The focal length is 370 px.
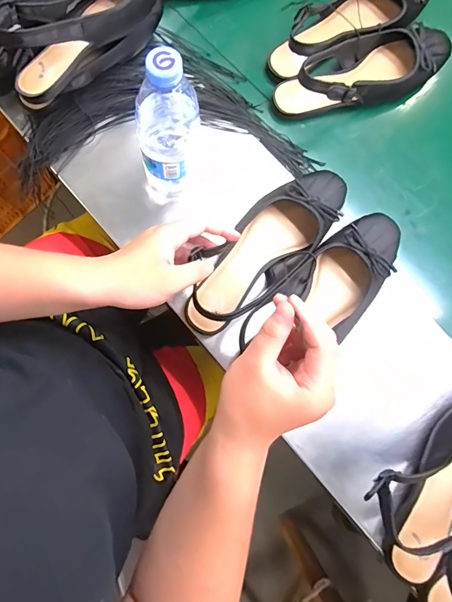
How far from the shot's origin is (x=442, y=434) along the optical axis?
485 millimetres

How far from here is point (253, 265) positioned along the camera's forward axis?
1.551ft

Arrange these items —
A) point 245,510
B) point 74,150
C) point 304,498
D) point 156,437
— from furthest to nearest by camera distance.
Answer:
point 304,498 → point 156,437 → point 74,150 → point 245,510

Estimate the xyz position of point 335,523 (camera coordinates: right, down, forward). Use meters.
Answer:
(0.321, 0.668, 1.242)

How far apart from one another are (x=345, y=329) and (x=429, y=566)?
0.873 ft

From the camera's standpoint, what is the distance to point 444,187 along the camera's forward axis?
555mm

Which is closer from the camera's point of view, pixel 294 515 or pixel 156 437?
pixel 156 437

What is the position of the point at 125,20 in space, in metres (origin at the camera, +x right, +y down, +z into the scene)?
(-0.126, -0.354, 0.419)

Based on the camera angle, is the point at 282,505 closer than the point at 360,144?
No

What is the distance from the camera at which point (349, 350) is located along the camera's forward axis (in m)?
0.569

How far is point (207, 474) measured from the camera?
339mm

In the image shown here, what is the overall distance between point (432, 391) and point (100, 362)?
1.423 ft

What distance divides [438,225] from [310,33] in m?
0.346

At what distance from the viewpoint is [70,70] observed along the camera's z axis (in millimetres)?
413

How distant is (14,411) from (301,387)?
237mm

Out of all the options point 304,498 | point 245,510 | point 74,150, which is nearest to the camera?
point 245,510

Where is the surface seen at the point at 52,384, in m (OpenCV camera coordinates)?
(-0.179, 0.084, 0.370)

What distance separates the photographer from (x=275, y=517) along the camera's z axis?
1297mm

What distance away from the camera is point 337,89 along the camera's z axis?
46.1 centimetres

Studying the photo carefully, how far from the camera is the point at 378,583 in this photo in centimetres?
127.8

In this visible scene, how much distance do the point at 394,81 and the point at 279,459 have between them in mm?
1158

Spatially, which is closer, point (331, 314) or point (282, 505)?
point (331, 314)

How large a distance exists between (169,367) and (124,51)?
0.467 meters
